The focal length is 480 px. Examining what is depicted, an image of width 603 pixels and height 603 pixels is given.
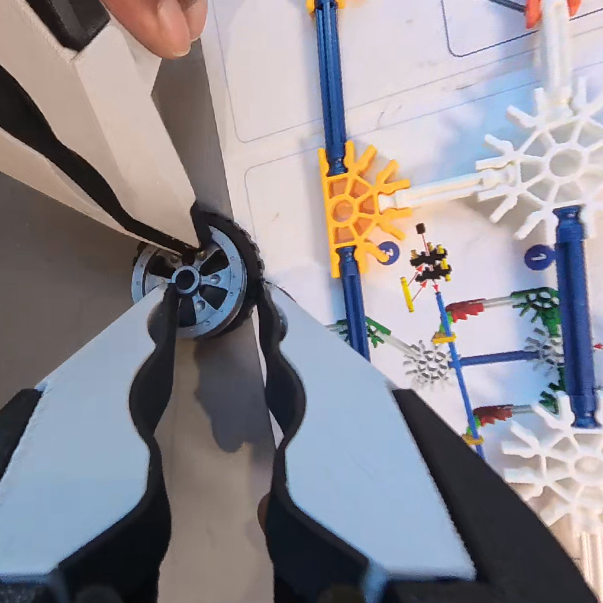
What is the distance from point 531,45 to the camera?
139mm

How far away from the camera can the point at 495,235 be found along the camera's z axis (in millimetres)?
143

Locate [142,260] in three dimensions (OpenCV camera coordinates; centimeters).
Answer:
(-5.4, -1.3, 15.5)

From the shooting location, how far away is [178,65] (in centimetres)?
15.8

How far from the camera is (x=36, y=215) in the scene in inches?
6.80

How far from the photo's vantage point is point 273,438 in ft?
0.523

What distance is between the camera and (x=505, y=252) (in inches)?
5.62

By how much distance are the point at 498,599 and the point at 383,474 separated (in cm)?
2.2

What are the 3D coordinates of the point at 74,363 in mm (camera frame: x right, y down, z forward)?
(-48, 13, 94)

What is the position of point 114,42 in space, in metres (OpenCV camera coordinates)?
(-0.042, -0.057, 0.104)

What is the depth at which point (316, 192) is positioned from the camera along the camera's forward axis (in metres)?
0.152

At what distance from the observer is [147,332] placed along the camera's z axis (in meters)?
0.106

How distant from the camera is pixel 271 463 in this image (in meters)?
0.160

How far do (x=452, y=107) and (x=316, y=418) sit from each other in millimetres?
99
